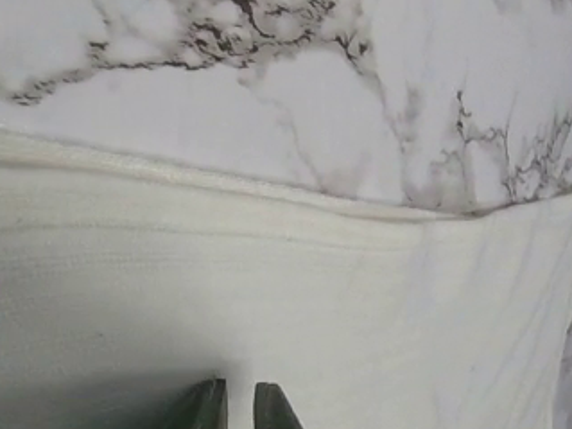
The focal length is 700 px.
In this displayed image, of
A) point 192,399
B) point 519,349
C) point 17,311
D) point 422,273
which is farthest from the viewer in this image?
point 519,349

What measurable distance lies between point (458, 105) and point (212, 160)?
4.79 inches

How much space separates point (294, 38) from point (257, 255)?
0.154ft

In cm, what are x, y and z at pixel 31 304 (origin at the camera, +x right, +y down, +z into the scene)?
(-4.0, 1.4, 10.8)

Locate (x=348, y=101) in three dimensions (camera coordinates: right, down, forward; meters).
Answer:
(0.015, -0.027, 0.178)

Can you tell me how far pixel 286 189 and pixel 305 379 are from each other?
5.3 cm

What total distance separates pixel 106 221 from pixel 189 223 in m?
0.021

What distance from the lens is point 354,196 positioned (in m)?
0.188

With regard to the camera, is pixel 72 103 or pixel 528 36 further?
pixel 528 36

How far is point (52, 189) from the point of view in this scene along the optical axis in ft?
0.358

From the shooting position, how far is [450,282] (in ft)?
0.836

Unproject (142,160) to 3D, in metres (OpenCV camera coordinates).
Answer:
(-0.025, -0.009, 0.124)

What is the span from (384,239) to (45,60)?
0.381 ft

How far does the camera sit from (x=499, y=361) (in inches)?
12.78

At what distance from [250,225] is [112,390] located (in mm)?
47

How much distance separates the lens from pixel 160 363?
0.442ft

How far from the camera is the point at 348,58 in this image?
0.175m

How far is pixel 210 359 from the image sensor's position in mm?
148

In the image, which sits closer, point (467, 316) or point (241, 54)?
point (241, 54)

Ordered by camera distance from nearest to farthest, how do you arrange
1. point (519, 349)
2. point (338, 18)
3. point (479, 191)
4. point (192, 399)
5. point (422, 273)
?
point (192, 399)
point (338, 18)
point (422, 273)
point (479, 191)
point (519, 349)

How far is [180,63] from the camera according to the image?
129 mm

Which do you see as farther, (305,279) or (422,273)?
(422,273)

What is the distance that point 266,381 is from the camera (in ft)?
0.546
